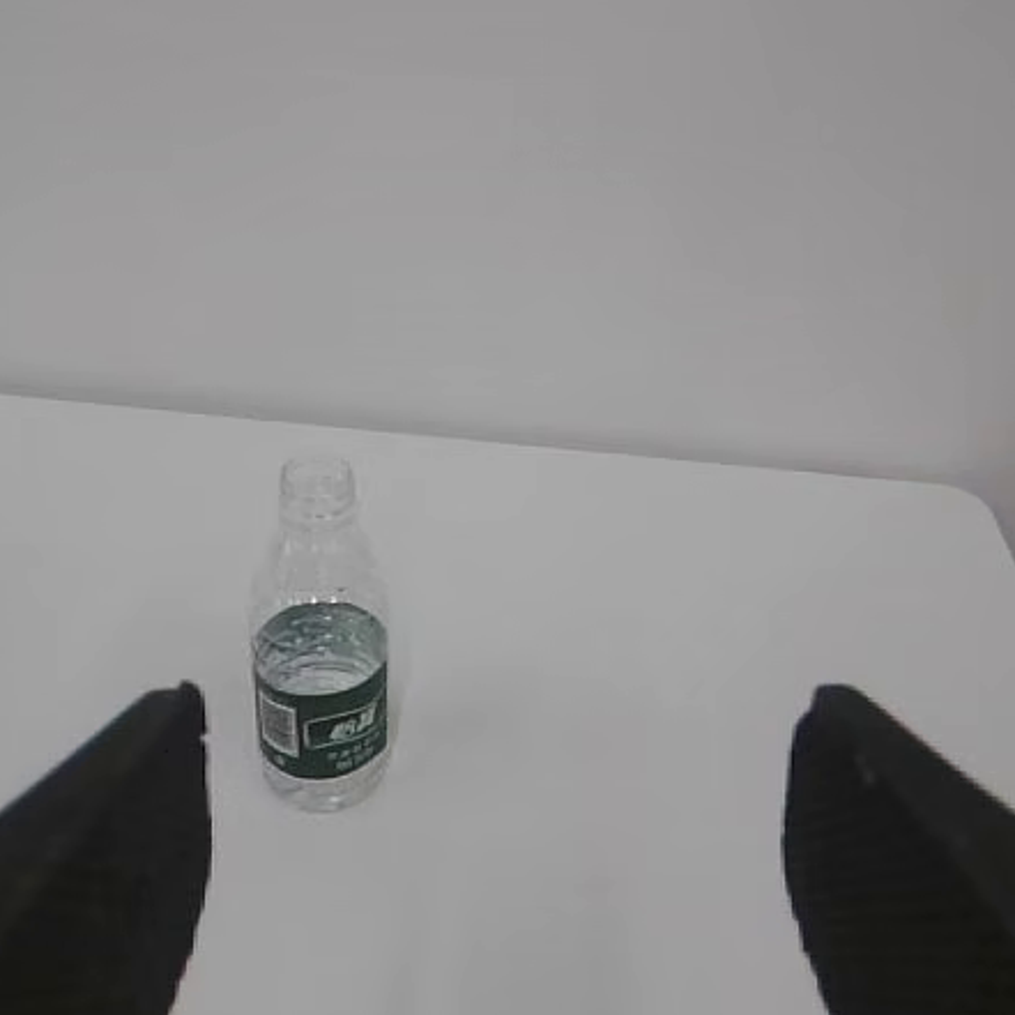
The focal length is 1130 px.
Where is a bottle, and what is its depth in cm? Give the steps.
Position in the image: (318, 611)
Opposite edges: (251, 637), (384, 632)
Size in the image = sqrt((384 - 251)^2 + (637 - 632)^2) = 133 px
Physical size: about 5.5 cm
Distance from the camera = focal length * physical size / size in the image = 1130 * 5.5 / 133 = 46.7 cm
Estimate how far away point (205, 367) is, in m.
0.789
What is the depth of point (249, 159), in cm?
69.2
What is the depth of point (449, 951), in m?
0.467
